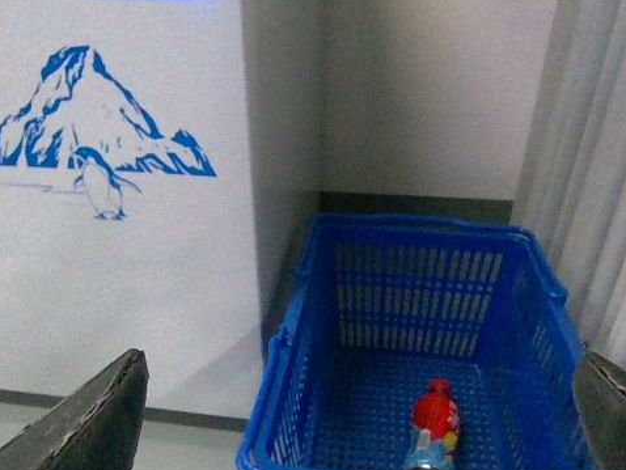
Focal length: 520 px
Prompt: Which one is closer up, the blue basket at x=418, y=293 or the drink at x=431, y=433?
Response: the drink

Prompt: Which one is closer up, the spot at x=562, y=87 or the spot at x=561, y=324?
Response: the spot at x=561, y=324

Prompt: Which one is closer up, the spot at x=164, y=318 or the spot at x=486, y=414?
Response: the spot at x=164, y=318

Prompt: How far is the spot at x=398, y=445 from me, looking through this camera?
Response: 0.71 m

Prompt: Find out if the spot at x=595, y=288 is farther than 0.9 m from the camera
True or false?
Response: false

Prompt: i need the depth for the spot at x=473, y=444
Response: 0.71 m

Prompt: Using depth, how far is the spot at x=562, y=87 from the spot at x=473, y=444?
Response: 0.54 m

